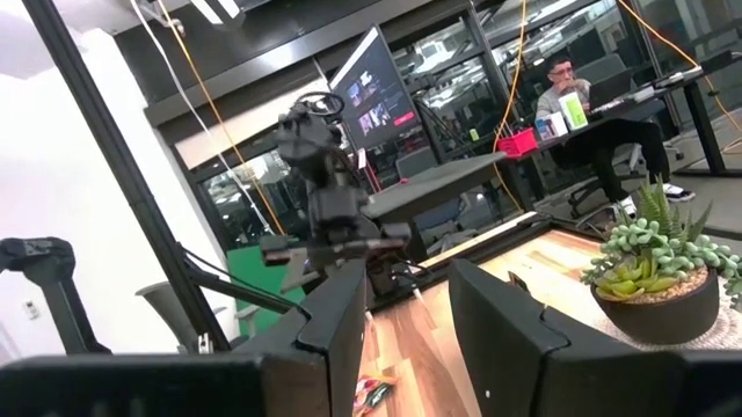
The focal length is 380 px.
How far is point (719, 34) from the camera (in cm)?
391.5
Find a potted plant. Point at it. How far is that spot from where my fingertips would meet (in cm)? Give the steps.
Where the fingertips would meet: at (415, 272), depth ~ 10.9 cm
Potted plant: at (653, 283), depth ~ 32.9 cm
Forward = object depth - fingertip depth = 32.9 - 10.9 = 22.0 cm
Right of the fingertips ~ 23.1 cm
Down from the fingertips ~ 4.8 cm
Distance = sqrt(forward**2 + right**2 + down**2) = sqrt(22.0**2 + 23.1**2 + 4.8**2) = 32.3 cm
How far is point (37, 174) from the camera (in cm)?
264.9
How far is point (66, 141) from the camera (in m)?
2.901
